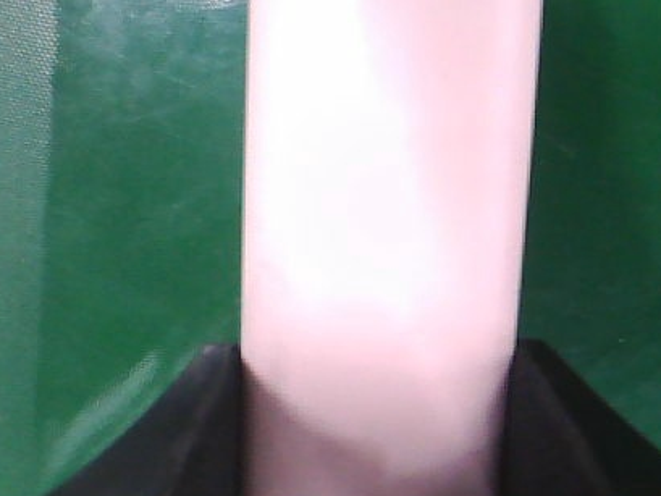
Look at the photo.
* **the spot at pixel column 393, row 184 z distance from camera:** 110 mm.
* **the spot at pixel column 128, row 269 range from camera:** 229 mm.
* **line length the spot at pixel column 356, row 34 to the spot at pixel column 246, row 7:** 101 mm.
